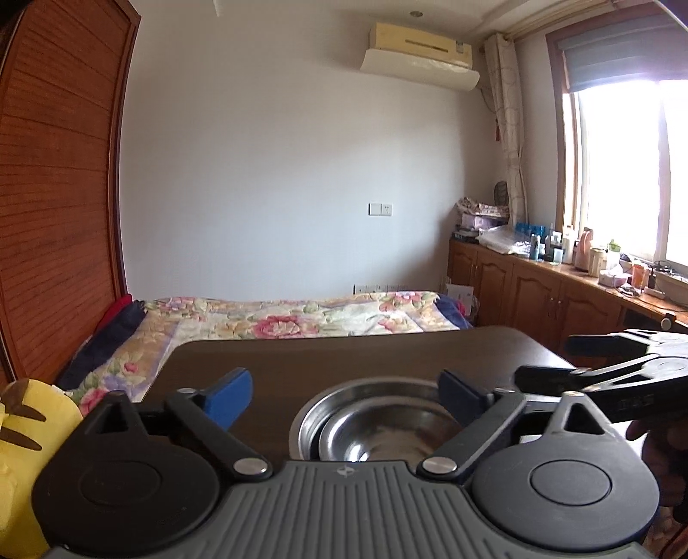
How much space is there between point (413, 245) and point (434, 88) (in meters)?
1.250

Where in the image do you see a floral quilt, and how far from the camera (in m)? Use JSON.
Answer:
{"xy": [301, 318], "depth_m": 1.335}

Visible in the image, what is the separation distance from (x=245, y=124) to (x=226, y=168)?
327 millimetres

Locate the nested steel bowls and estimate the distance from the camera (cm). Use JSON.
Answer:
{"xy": [378, 421], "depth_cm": 28.3}

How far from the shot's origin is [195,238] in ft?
6.475

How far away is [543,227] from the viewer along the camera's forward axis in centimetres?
174.9

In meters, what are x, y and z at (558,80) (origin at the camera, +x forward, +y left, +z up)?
(1.398, -1.382, 1.454)

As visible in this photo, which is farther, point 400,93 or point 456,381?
point 400,93

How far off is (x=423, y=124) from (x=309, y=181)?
94.2cm

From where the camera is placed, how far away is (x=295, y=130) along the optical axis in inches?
75.06

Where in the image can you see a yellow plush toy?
(26, 434)

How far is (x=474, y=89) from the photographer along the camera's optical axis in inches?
79.37

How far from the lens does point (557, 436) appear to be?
64 mm

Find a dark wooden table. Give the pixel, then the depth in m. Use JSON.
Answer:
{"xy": [344, 357], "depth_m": 0.509}

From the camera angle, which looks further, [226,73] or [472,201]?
[472,201]

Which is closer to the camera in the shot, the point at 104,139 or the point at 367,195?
the point at 104,139

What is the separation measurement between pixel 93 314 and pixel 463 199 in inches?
93.43

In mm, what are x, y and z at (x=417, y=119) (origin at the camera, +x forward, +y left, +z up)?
(2034, -497, 1309)

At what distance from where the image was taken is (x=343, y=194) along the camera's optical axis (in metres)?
2.108

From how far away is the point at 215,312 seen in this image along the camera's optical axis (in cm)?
131.9

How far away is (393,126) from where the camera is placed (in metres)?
2.022
